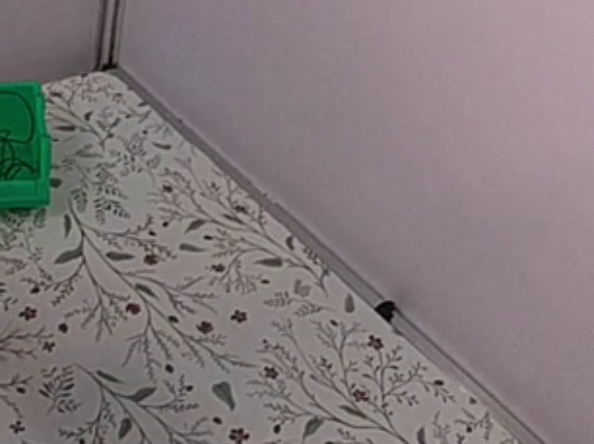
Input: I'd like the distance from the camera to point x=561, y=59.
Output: 52.5 centimetres
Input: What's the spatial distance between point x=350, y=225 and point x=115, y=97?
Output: 40.9 centimetres
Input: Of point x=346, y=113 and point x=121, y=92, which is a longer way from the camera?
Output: point x=121, y=92
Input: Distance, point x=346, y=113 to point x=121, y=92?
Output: 39.3 centimetres
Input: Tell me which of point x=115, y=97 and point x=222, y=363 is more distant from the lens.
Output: point x=115, y=97
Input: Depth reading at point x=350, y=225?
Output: 76.9 centimetres
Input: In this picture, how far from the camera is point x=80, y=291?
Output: 64.2 centimetres
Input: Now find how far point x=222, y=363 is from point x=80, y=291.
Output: 16.3 centimetres
